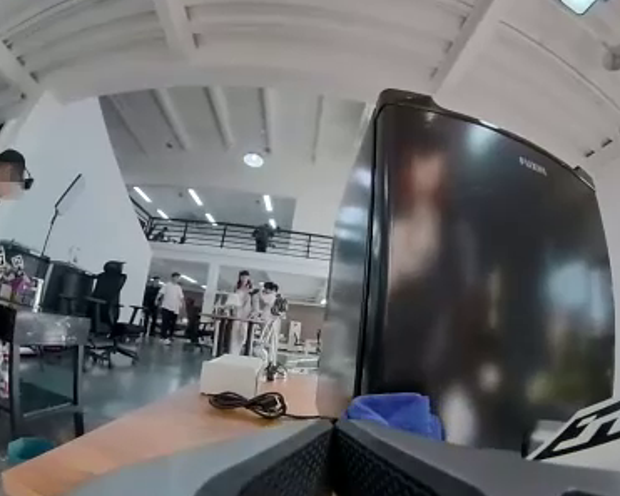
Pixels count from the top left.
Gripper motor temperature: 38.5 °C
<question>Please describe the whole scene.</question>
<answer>This is a large indoor workspace with a high white ceiling and an upper level behind a railing. In front is a wooden surface with several items on it beside a shiny dark appliance. Several people, desks and office chairs can be seen further back.</answer>
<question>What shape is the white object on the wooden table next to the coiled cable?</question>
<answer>Box-shaped, with rectangular sides</answer>
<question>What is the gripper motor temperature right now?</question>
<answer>38.5 °C</answer>
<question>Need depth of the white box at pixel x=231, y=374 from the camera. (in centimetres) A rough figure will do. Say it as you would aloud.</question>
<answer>Fifty-seven centimetres.</answer>
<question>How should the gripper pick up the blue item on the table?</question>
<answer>Pinch a raised fold and lift gently</answer>
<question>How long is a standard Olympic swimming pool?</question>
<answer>50 metres</answer>
